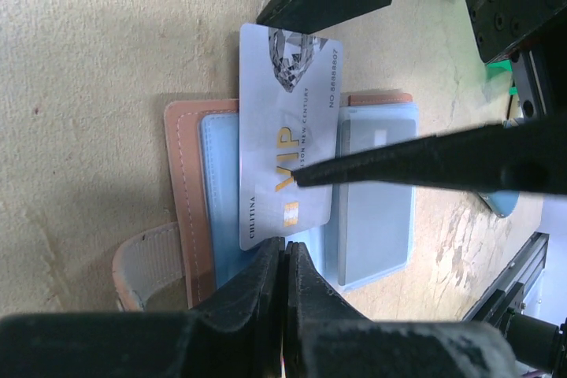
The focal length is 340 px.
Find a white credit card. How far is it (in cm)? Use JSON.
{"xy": [290, 62], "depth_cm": 13.2}
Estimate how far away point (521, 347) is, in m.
0.434
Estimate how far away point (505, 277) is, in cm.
49.4
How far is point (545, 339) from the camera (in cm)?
41.9
